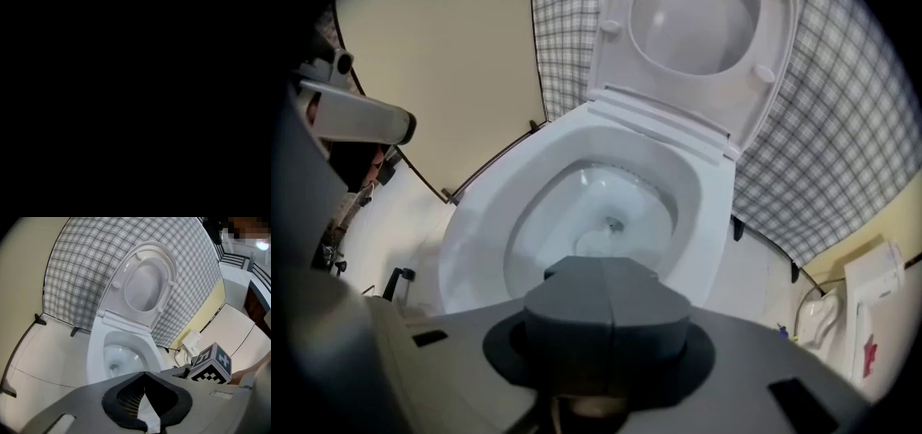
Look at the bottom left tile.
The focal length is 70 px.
I'd like the distance from the camera to the bowl at x=124, y=356.
(1) 10.5 centimetres
(2) 22.0 centimetres
(3) 45.8 centimetres
(4) 5.1 centimetres
3
So is the surface at x=187, y=356 further from the camera than 200 centimetres, would you say?
(1) No
(2) Yes
1
Find the distance between the surface at x=141, y=298 and the camera.
(1) 13.4 centimetres
(2) 46.0 centimetres
(3) 24.9 centimetres
2
Which is further into the scene, the surface at x=99, y=331 or the surface at x=186, y=328?
(1) the surface at x=186, y=328
(2) the surface at x=99, y=331
1
how far apart the surface at x=186, y=328 and the bowl at x=124, y=356
(1) 230.3 centimetres
(2) 60.3 centimetres
(3) 117.8 centimetres
(4) 450.1 centimetres
3
How do the surface at x=142, y=308 and the surface at x=205, y=305 compare, which is closer to the camera?
(1) the surface at x=142, y=308
(2) the surface at x=205, y=305
1
